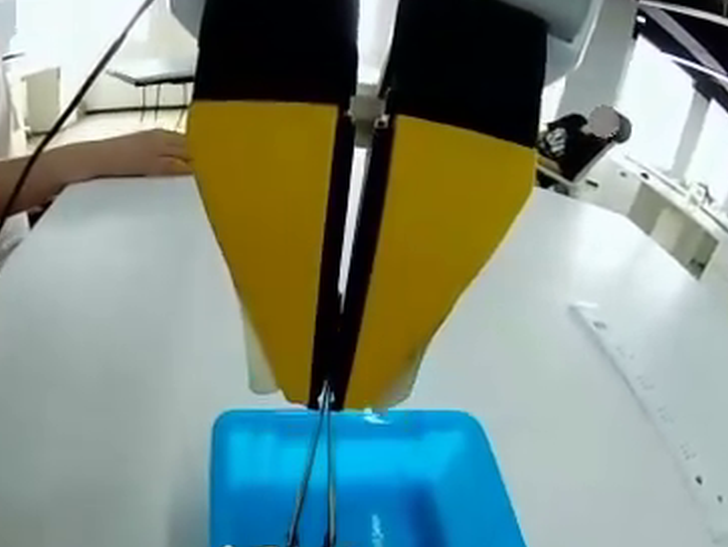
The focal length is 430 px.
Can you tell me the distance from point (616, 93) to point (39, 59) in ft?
18.304

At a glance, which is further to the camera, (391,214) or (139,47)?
(139,47)

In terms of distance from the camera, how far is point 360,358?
0.064 meters

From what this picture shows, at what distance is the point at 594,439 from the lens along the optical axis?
268mm

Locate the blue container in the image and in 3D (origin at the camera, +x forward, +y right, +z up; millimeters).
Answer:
(469,503), at (170, 52, -102)

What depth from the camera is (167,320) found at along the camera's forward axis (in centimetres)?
27.3

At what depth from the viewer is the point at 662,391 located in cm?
34.8

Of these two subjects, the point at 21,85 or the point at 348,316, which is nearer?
the point at 348,316

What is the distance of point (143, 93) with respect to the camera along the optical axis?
3.558 meters

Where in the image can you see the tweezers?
(332, 507)

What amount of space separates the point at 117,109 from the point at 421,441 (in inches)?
179.25

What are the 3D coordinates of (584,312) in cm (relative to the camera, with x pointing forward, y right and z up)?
(42.9, 24.6, -3.2)

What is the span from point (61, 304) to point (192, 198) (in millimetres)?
219

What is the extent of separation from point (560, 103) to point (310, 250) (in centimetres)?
435.6

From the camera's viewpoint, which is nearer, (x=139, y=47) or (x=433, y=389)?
(x=433, y=389)

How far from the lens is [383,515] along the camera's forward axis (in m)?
0.185

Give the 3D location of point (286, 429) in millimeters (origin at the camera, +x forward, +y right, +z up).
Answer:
(165, -32, -64)

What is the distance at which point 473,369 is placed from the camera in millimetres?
303

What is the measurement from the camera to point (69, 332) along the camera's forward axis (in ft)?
0.788
